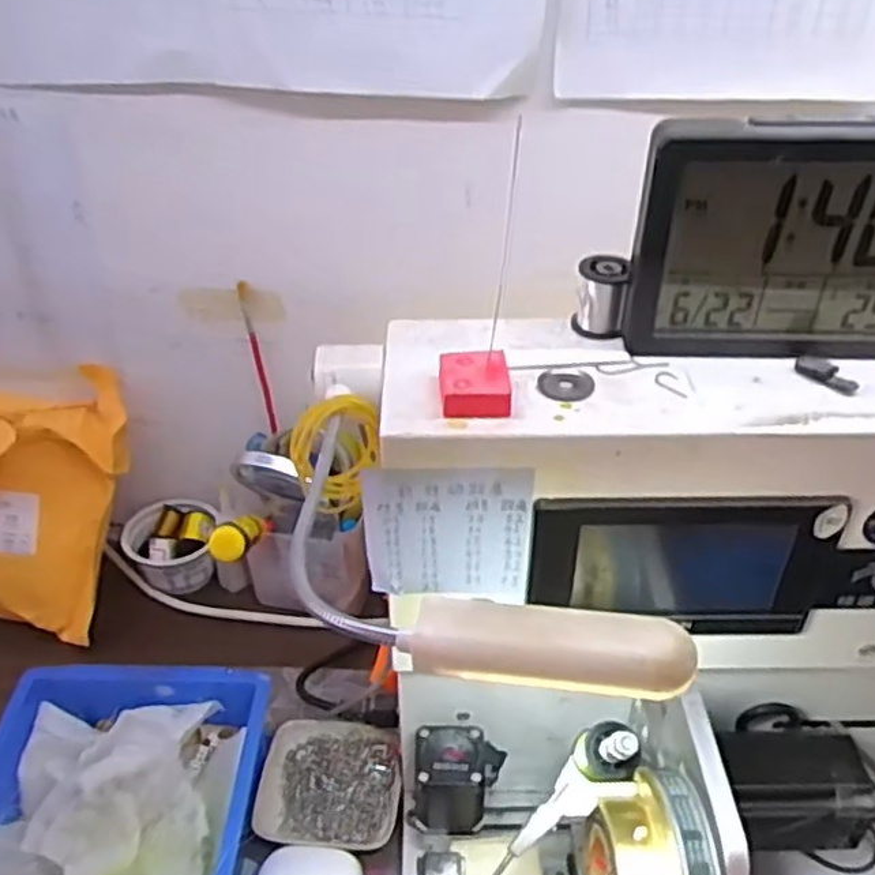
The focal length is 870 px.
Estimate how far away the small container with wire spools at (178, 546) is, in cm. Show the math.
Opposite edges: (119, 549), (208, 549)
Actual size ≈ 7.9 cm
Size in pixels = 208 - 119 = 89 px
Depth = focal length · actual size / size in pixels = 870 · 7.9 / 89 = 77.2 cm
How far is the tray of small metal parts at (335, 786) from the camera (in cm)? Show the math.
Opposite edges: (257, 785), (401, 785)
Actual size ≈ 10.1 cm
Size in pixels = 401 - 257 = 144 px
Depth = focal length · actual size / size in pixels = 870 · 10.1 / 144 = 61.0 cm
